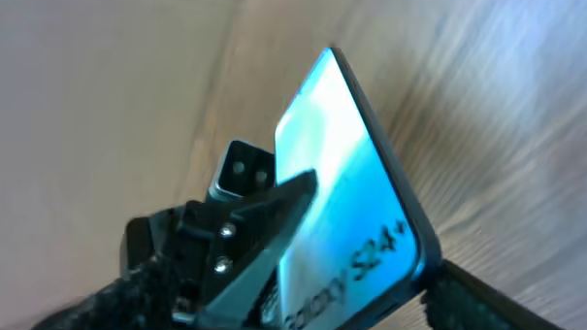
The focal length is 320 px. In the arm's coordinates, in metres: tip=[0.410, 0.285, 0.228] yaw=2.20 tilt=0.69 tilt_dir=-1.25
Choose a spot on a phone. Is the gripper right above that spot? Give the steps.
Phone: pixel (340, 170)
Spot straight below the gripper: (345, 246)
Offset right in the image ~ -0.016 m
Offset up in the image ~ 0.020 m
Image right, in the arm's axes = (cos(yaw), sin(yaw)) = (cos(2.20), sin(2.20)) = (-0.589, 0.808)
Image up, in the arm's axes = (-sin(yaw), cos(yaw)) = (-0.808, -0.589)
Move = offset right * image right + offset up * image up = -0.016 * (-0.589, 0.808) + 0.020 * (-0.808, -0.589) = (-0.007, -0.025) m
New position = tip + move = (0.410, 0.285) + (-0.007, -0.025) = (0.403, 0.260) m
Length of the move = sqrt((-0.007)**2 + (-0.025)**2) = 0.026 m
Lined up (within 0.02 m)? 0.026 >= 0.02, so no
